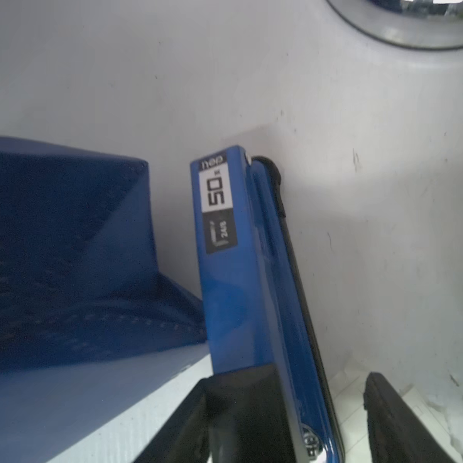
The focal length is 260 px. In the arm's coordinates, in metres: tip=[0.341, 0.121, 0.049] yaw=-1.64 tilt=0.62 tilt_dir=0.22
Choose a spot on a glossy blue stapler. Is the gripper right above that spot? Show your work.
Glossy blue stapler: pixel (237, 261)
Going straight down, the gripper lands at: (284, 389)
Error right in the image ≈ -0.016 m
Error up in the image ≈ 0.043 m
Image right, in the arm's axes = (cos(yaw), sin(yaw)) = (cos(-1.64), sin(-1.64)) = (-0.069, -0.998)
Image up, in the arm's axes = (-sin(yaw), cos(yaw)) = (0.998, -0.069)
Move = error right · image right + error up · image up = -0.016 · (-0.069, -0.998) + 0.043 · (0.998, -0.069) = (0.044, 0.013) m
New position = tip + move = (0.341, 0.121) + (0.044, 0.013) = (0.385, 0.134) m
Length of the move = √(0.044² + 0.013²) = 0.046 m
Lined up (within 0.02 m)? 0.046 ≥ 0.02, so no
